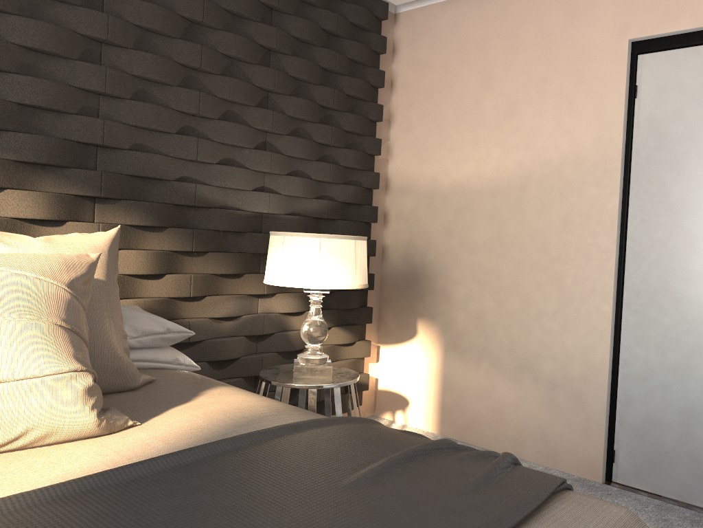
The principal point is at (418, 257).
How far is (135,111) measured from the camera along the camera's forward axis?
2.41 meters

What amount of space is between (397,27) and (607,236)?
6.12 feet

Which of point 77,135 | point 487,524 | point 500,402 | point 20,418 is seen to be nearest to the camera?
point 487,524

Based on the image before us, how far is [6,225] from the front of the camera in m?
2.09

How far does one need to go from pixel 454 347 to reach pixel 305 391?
89 cm

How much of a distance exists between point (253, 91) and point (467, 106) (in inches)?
46.5

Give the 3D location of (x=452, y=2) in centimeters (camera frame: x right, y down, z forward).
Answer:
(20, -146, 347)

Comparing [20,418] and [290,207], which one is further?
[290,207]

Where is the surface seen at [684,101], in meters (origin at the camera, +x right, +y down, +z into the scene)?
(1.20, -0.70, 2.72)

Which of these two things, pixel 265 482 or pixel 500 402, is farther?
pixel 500 402

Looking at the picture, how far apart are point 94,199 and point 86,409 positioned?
132 cm

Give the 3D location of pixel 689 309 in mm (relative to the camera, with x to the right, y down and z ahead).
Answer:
(1209, 227, 2687)

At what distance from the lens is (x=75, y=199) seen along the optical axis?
7.45 feet

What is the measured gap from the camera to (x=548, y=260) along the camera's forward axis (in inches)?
121

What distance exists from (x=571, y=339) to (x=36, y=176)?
2381mm

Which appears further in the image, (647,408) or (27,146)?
(647,408)

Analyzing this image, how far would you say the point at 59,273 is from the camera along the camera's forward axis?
4.68ft

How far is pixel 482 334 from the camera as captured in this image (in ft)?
10.8

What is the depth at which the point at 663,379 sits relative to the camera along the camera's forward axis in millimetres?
2752

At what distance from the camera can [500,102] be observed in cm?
325

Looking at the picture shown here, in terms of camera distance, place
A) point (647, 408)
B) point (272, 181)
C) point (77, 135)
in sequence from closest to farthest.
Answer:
point (77, 135), point (647, 408), point (272, 181)

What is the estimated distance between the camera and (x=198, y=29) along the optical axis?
8.68ft

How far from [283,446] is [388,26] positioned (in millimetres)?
3027
